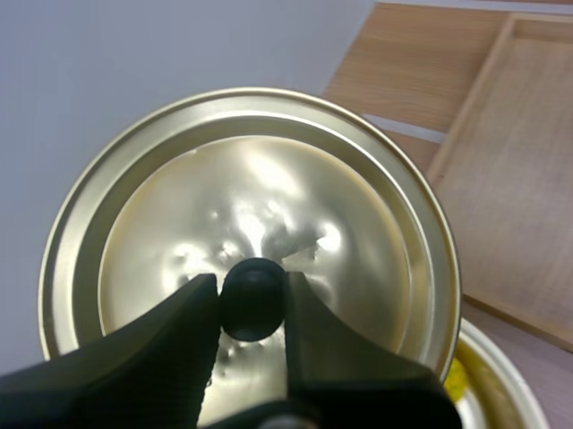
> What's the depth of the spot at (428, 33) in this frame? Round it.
I'd estimate 37 cm.
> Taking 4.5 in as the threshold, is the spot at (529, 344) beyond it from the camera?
Yes.
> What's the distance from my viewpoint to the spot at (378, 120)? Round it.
35 cm or so.
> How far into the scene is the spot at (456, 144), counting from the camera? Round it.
Approximately 30 cm.
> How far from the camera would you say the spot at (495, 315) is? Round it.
I'd say 25 cm.
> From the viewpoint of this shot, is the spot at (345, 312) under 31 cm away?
Yes.
